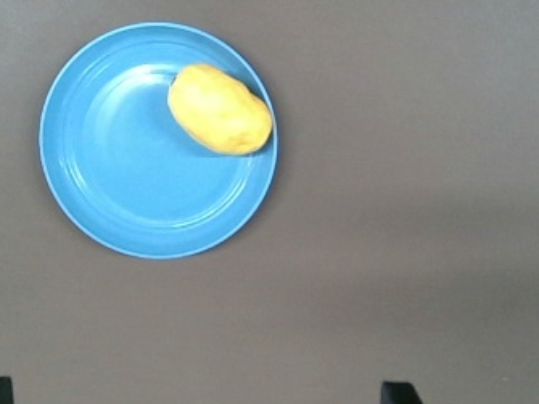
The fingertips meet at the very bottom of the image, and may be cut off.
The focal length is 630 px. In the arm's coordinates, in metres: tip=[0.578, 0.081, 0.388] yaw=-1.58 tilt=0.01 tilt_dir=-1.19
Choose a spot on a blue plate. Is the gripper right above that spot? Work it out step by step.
Blue plate: at (137, 184)
Going straight down, the gripper lands at: (223, 185)
Error right in the picture: about -0.075 m
Error up in the picture: about 0.003 m
Picture right, in the arm's axes = (cos(yaw), sin(yaw)) = (cos(-1.58), sin(-1.58)) = (-0.009, -1.000)
Picture up, in the arm's axes = (-sin(yaw), cos(yaw)) = (1.000, -0.009)
Move = error right * picture right + error up * picture up = -0.075 * (-0.009, -1.000) + 0.003 * (1.000, -0.009) = (0.004, 0.075) m
Goal = tip + move = (0.578, 0.081) + (0.004, 0.075) = (0.582, 0.156) m
Length of the move = sqrt(0.004^2 + 0.075^2) = 0.075 m
Lined up (within 0.02 m)? 0.075 >= 0.02, so no
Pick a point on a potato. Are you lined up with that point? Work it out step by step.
Potato: at (213, 107)
Going straight down, the gripper lands at: (223, 185)
Error right in the picture: about -0.006 m
Error up in the picture: about 0.070 m
Picture right, in the arm's axes = (cos(yaw), sin(yaw)) = (cos(-1.58), sin(-1.58)) = (-0.009, -1.000)
Picture up, in the arm's axes = (-sin(yaw), cos(yaw)) = (1.000, -0.009)
Move = error right * picture right + error up * picture up = -0.006 * (-0.009, -1.000) + 0.070 * (1.000, -0.009) = (0.070, 0.005) m
Goal = tip + move = (0.578, 0.081) + (0.070, 0.005) = (0.648, 0.086) m
Length of the move = sqrt(0.070^2 + 0.005^2) = 0.070 m
Lined up (within 0.02 m)? 0.070 >= 0.02, so no
